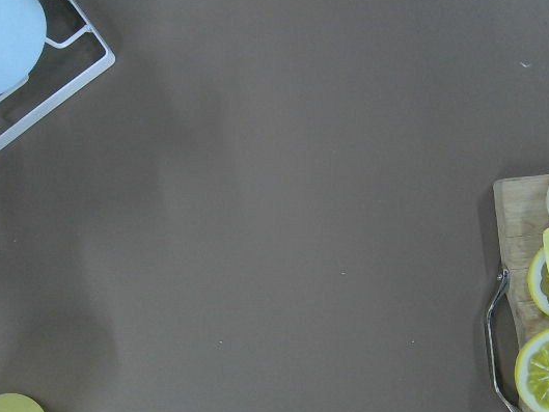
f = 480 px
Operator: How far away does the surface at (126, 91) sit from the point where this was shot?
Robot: I'd say 0.361m.
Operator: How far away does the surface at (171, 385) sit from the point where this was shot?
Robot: I'd say 0.346m.
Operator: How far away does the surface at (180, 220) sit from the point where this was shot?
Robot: I'd say 0.353m.
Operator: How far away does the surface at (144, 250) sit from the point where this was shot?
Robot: I'd say 0.353m.
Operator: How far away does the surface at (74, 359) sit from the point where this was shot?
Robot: I'd say 0.351m.
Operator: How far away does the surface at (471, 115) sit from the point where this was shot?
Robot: I'd say 0.344m.
